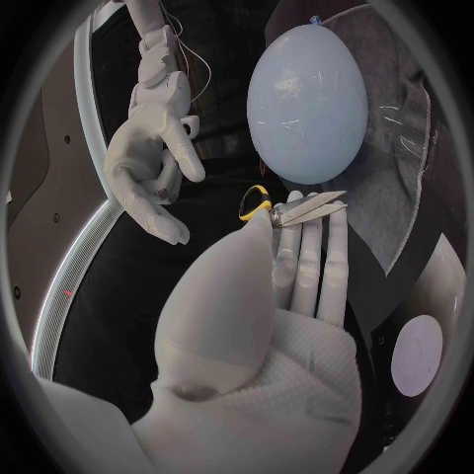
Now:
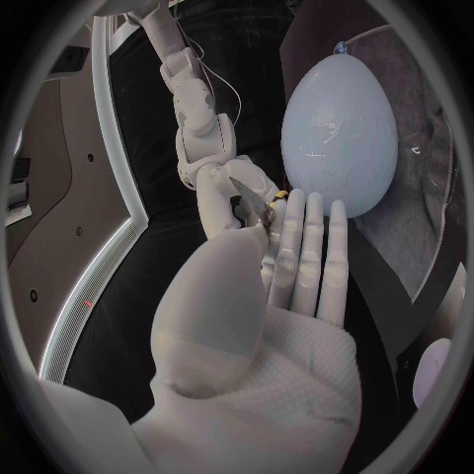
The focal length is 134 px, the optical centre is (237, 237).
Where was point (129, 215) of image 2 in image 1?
[106, 198]
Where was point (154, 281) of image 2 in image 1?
[132, 264]
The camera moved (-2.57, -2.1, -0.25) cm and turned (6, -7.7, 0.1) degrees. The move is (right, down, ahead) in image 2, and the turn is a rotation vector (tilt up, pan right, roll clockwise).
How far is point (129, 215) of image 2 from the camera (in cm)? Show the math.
In image 1: (106, 198)
Lens distortion: too large to triangulate
Depth by eye ≈ 121.4 cm
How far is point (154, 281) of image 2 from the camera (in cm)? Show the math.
In image 1: (132, 264)
Lens distortion: too large to triangulate
Depth by eye ≈ 82.9 cm
